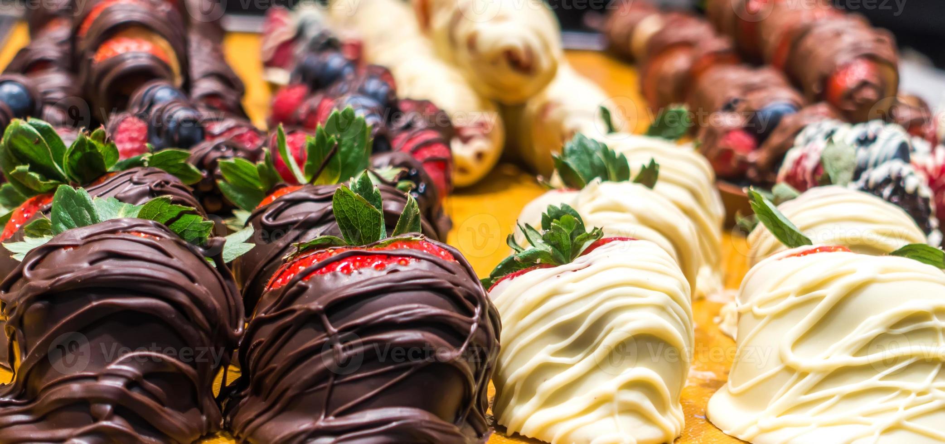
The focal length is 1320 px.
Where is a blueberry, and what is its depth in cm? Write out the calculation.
Pixel: (323, 69)
Opposite edges: (293, 74), (353, 64)
Size in pixels = √((353 - 293)² + (74 - 64)²) = 61 px
Real size ≈ 1.8 cm
Depth = focal length · real size / size in pixels = 1320 · 1.8 / 61 = 39.0 cm
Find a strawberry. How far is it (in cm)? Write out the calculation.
Pixel: (354, 261)
Opposite edges: (269, 280), (445, 249)
Size in pixels = √((445 - 269)² + (280 - 249)²) = 179 px
Real size ≈ 3.1 cm
Depth = focal length · real size / size in pixels = 1320 · 3.1 / 179 = 22.9 cm
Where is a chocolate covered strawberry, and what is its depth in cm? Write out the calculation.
Pixel: (304, 194)
Opposite edges: (235, 263), (395, 169)
Size in pixels = √((395 - 235)² + (263 - 169)²) = 186 px
Real size ≈ 3.8 cm
Depth = focal length · real size / size in pixels = 1320 · 3.8 / 186 = 27.0 cm
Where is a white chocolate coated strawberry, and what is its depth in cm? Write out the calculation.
Pixel: (841, 223)
Opposite edges: (752, 230), (913, 221)
Size in pixels = √((913 - 752)² + (230 - 221)²) = 161 px
Real size ≈ 3.4 cm
Depth = focal length · real size / size in pixels = 1320 · 3.4 / 161 = 27.9 cm
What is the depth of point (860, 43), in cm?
37.0
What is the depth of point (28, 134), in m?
0.249
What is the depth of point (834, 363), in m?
0.236
